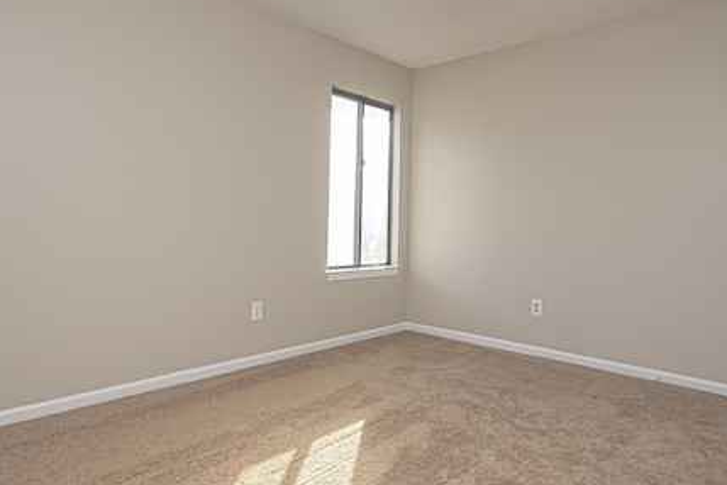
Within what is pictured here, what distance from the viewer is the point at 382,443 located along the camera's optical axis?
2.22m

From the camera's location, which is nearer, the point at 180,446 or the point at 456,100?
the point at 180,446

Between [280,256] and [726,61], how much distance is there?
313cm

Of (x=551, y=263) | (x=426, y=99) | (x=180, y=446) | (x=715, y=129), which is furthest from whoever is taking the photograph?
(x=426, y=99)

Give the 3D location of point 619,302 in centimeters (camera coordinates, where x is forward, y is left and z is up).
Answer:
(334, -178, -41)

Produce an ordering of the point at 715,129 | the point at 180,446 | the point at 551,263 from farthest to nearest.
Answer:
the point at 551,263 > the point at 715,129 > the point at 180,446

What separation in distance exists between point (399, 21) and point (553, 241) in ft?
6.53

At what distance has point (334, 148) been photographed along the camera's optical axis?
3.92m

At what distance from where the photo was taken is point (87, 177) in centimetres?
254

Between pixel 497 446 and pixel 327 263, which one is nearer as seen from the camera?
pixel 497 446

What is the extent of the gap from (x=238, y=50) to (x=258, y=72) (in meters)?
0.19

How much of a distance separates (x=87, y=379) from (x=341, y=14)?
9.08 ft

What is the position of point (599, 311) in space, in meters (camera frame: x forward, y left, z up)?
(3.43, -1.68, -0.48)

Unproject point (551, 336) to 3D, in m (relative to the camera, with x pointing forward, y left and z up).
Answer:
(3.66, -1.43, -0.71)

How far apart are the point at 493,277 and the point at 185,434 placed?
2.61 meters

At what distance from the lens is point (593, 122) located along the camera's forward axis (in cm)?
342

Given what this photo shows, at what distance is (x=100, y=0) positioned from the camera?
2.55 m

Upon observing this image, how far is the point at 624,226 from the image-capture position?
10.8 feet

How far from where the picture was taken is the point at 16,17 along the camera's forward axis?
2278 mm

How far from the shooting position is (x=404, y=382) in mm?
3060

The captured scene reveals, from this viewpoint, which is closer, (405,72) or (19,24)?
(19,24)

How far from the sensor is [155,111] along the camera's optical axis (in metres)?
2.78

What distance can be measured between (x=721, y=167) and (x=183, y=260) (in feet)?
11.0
